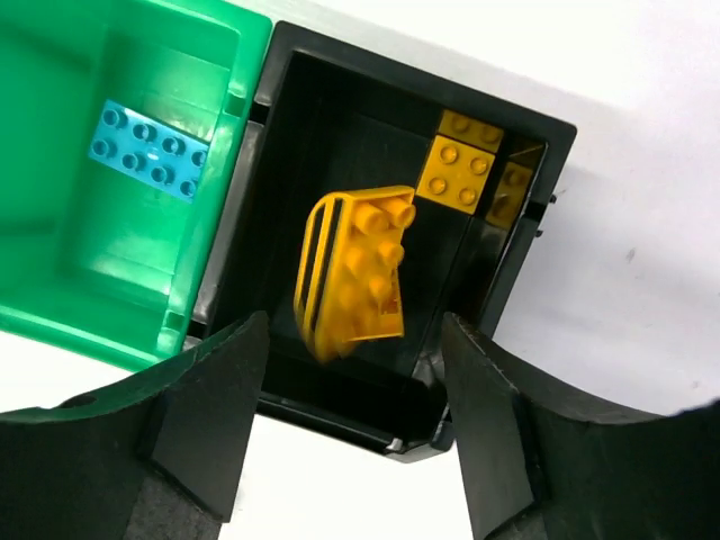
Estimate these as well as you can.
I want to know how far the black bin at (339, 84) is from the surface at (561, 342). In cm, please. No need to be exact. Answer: 19
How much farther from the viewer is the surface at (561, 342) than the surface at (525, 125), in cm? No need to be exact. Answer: 9
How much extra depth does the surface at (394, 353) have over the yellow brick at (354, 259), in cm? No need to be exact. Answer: 6
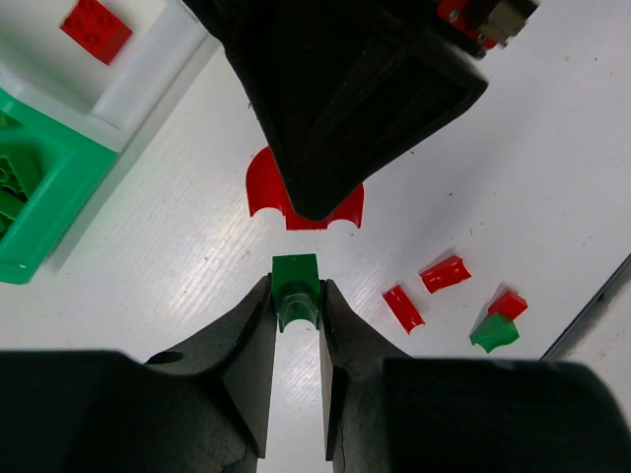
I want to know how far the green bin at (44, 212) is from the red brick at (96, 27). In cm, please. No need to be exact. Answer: 13
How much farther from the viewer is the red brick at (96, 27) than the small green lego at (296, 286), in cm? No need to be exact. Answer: 14
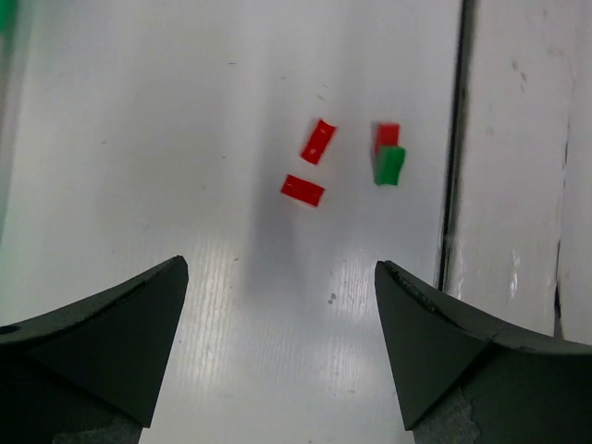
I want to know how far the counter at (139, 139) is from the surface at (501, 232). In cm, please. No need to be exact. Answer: 31
